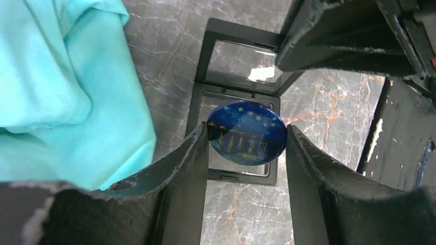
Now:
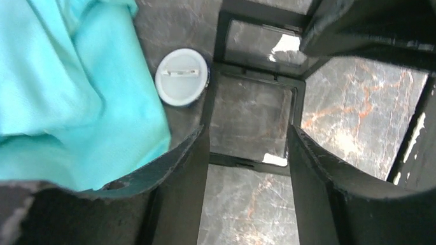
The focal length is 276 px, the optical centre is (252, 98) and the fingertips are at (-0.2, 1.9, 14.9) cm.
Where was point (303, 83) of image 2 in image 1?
[277, 99]
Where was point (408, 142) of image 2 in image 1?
[370, 144]
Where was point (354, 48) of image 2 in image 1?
[322, 59]
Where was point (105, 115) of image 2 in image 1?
[92, 116]
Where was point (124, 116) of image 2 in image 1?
[111, 117]
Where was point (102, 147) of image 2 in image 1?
[88, 146]
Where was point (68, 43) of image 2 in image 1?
[61, 45]
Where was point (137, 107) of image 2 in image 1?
[124, 109]
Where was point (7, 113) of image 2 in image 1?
[0, 105]
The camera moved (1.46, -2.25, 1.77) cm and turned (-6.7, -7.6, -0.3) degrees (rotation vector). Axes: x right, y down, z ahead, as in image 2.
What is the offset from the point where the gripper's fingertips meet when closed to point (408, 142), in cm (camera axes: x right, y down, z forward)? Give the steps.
Match in image 1: (370, 144)
Lens distortion: small
Corrected for the turn = (370, 144) rotated by (6.7, 7.6, 0.3) degrees = (414, 114)
Parallax in y = 114 - 142 = -28 px
Pixels from centre = 114 - 98 = 16 px
Depth = (focal length * move down - pixels from centre * move ahead) / parallax = (276 * (-2.25) - 16 * 1.77) / (-28) = (-621 - 28.32) / (-28) = -649.32 / (-28) = 23.2 cm
Right of the camera = (x - centre x) * depth / focal length = (408 - 252) * 23.2 / 276 = 13.1 cm
Down from the camera = (y - centre y) * depth / focal length = (142 - 98) * 23.2 / 276 = 3.7 cm
From the fingertips = (right, down, depth) - fingertips = (13.1, 3.7, 23.2) - (-0.2, 1.9, 14.9) = (13.3, 1.8, 8.3) cm
Between the fingers? no
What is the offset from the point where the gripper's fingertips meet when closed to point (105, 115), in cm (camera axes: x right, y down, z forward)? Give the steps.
Match in image 1: (92, 116)
Lens distortion: small
Corrected for the turn = (92, 116) rotated by (6.7, 7.6, 0.3) degrees = (138, 83)
Parallax in x = 138 - 105 = 33 px
Pixels from centre = 138 - 252 = -114 px
Depth = (focal length * move right - pixels from centre * move ahead) / parallax = (276 * 1.46 - (-114) * 1.77) / 33 = (402.96 - (-201.78)) / 33 = 604.74 / 33 = 18.3 cm
Right of the camera = (x - centre x) * depth / focal length = (105 - 252) * 18.3 / 276 = -9.7 cm
Down from the camera = (y - centre y) * depth / focal length = (115 - 98) * 18.3 / 276 = 1.1 cm
From the fingertips = (right, down, depth) - fingertips = (-9.7, 1.1, 18.3) - (-0.2, 1.9, 14.9) = (-9.5, -0.8, 3.4) cm
Between the fingers? no
